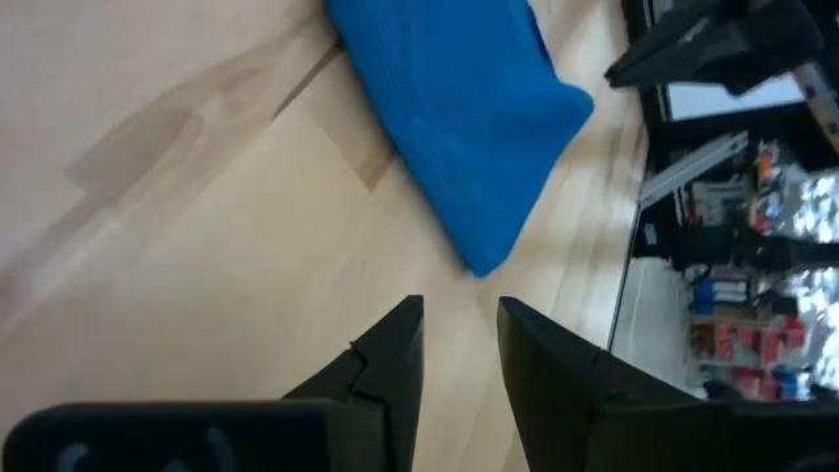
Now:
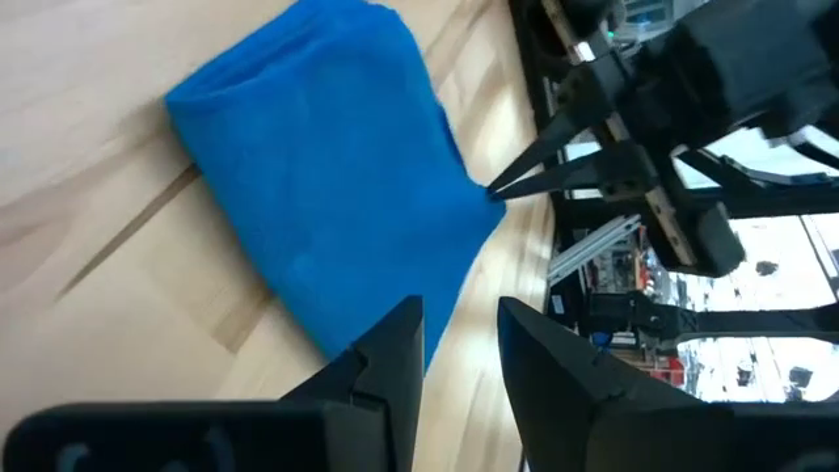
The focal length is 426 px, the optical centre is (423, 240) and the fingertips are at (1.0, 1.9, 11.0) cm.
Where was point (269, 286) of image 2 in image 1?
[394, 145]
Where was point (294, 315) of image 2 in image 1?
[412, 173]
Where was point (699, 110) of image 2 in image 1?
out of view
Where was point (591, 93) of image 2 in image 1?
out of view
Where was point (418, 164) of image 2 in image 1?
[508, 59]
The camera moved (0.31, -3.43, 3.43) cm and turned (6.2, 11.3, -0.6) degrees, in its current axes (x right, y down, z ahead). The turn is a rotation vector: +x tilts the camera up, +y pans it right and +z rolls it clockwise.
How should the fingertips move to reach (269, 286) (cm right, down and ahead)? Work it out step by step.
Same point in image 1: (394, 145)
Lens distortion: small
Without the rotation = (394, 145) rotated by (-6.2, -11.3, 0.6) degrees = (309, 189)
Disparity in y = 189 - 286 = -97 px
Pixels from centre = 189 - 240 = -51 px
Depth = (focal length × move down - pixels from centre × move ahead) / disparity = (426 × (-3.43) - (-51) × 3.43) / (-97) = (-1461.18 - (-174.93)) / (-97) = -1286.25 / (-97) = 13.3 cm
Right of the camera = (x - centre x) × depth / focal length = (269 - 423) × 13.3 / 426 = -4.8 cm
Down from the camera = (y - centre y) × depth / focal length = (286 - 240) × 13.3 / 426 = 1.4 cm
Offset = (right, down, depth) - fingertips = (-4.8, 1.4, 13.3) - (1.0, 1.9, 11.0) = (-5.8, -0.5, 2.3) cm
If I closed now, would that point be between the fingertips? no
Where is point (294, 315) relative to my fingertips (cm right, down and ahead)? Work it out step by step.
Same point in image 1: (412, 173)
Lens distortion: small
Without the rotation = (412, 173) rotated by (-6.2, -11.3, 0.6) degrees = (327, 218)
Disparity in y = 218 - 315 = -97 px
Pixels from centre = 218 - 240 = -22 px
Depth = (focal length × move down - pixels from centre × move ahead) / disparity = (426 × (-3.43) - (-22) × 3.43) / (-97) = (-1461.18 - (-75.46)) / (-97) = -1385.72 / (-97) = 14.3 cm
Right of the camera = (x - centre x) × depth / focal length = (294 - 423) × 14.3 / 426 = -4.3 cm
Down from the camera = (y - centre y) × depth / focal length = (315 - 240) × 14.3 / 426 = 2.5 cm
Offset = (right, down, depth) - fingertips = (-4.3, 2.5, 14.3) - (1.0, 1.9, 11.0) = (-5.3, 0.6, 3.3) cm
If I closed now, would that point be between the fingertips? no
